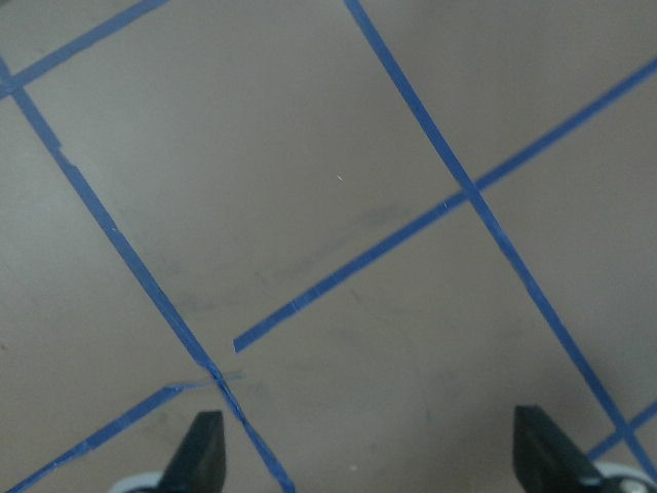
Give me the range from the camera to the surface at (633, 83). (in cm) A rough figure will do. The surface at (633, 83) has a depth from the camera of 38 centimetres.
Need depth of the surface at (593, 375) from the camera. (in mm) In this image, the depth of the surface at (593, 375) is roughly 378 millimetres.
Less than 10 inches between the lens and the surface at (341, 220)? no
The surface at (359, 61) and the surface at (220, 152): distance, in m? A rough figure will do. Going straight from the surface at (359, 61) to the surface at (220, 152) covers 0.12 metres.
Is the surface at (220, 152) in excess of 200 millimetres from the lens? yes
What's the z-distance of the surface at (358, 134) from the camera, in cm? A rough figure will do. Relative to the camera, the surface at (358, 134) sits at a depth of 36 centimetres.
